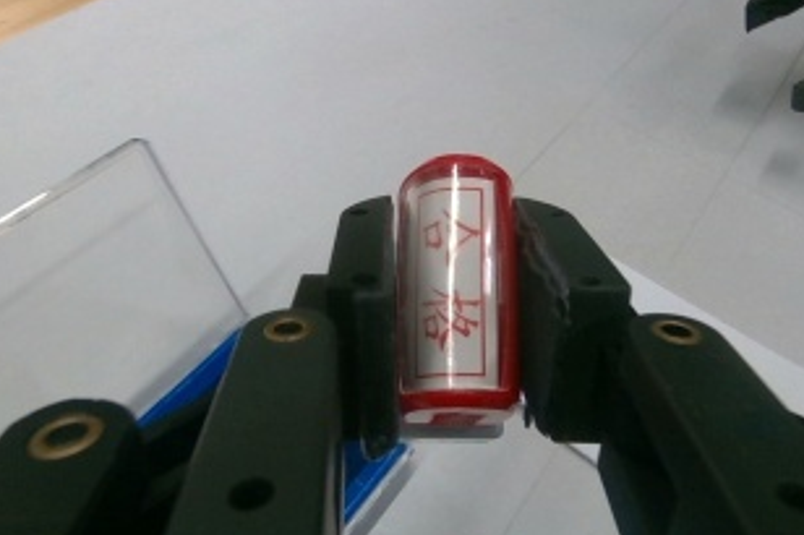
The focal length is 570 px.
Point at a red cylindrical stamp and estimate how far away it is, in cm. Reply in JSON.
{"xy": [455, 238], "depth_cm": 10.2}
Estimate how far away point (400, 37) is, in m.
0.374
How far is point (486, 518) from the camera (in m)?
0.210
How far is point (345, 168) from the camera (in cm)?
30.3
